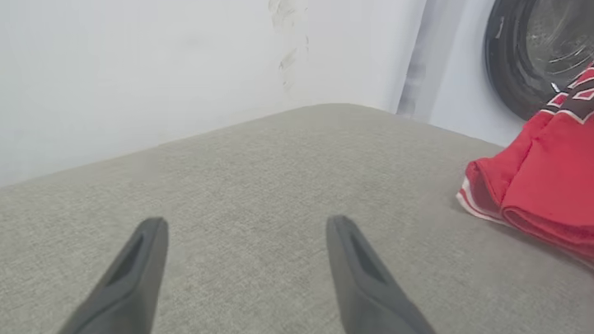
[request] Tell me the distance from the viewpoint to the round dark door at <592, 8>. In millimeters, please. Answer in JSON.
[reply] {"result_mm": 969}
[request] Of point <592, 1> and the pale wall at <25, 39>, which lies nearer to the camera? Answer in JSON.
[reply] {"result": "pale wall at <25, 39>"}
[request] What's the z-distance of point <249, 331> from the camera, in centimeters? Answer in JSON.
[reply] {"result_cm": 18.2}
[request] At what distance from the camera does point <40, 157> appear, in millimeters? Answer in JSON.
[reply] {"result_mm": 452}
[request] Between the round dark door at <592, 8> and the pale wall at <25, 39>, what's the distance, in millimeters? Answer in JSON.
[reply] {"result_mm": 1127}
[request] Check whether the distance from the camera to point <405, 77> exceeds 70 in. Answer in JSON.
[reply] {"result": false}
